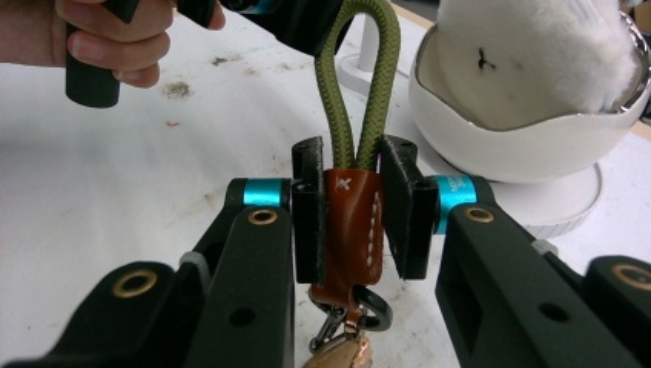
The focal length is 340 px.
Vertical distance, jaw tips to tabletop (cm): 9
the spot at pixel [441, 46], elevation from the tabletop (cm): 8
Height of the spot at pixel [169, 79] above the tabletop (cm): 0
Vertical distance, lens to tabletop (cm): 18
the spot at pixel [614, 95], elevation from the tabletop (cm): 10
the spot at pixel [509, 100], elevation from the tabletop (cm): 6
